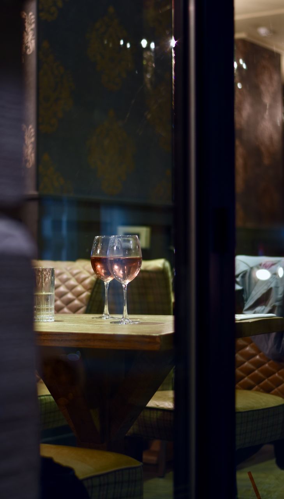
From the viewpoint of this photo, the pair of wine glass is 2.26 metres away.
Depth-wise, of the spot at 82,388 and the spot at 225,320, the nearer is the spot at 225,320.
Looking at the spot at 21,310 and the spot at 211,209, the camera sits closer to the spot at 21,310.
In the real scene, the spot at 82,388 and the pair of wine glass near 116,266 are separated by 0.30 metres, point to point.
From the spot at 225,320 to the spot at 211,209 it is 0.23 metres.
